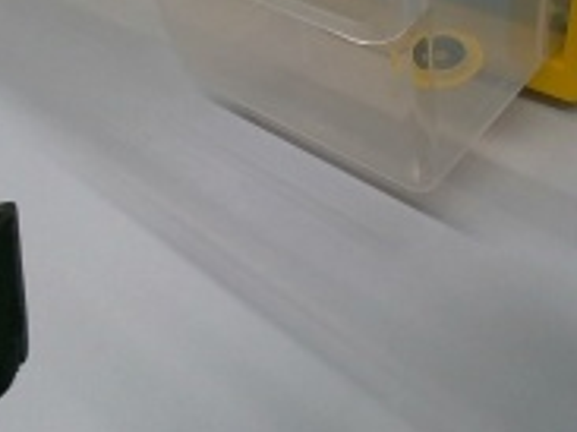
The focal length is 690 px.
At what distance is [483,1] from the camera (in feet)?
0.574

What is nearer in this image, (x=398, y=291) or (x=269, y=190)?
(x=398, y=291)

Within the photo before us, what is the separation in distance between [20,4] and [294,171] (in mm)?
211

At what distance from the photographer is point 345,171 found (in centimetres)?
24.9

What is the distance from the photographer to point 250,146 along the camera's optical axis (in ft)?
0.867

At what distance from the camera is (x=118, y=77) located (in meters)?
0.308

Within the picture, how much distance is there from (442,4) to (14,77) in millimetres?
234

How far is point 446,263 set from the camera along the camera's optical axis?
217 mm

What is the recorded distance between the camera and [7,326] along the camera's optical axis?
8.5 cm

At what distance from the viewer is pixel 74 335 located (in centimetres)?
22.4

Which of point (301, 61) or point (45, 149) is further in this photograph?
point (45, 149)

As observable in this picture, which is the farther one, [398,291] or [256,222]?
[256,222]

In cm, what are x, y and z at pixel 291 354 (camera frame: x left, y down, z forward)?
(-0.1, 4.1, 20.6)

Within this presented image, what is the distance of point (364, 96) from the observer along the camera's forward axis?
0.619ft

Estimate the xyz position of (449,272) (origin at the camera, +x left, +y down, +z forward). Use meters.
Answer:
(-0.050, 0.017, 0.214)

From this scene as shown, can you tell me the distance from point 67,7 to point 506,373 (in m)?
0.285

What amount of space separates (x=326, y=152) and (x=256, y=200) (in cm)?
3.3
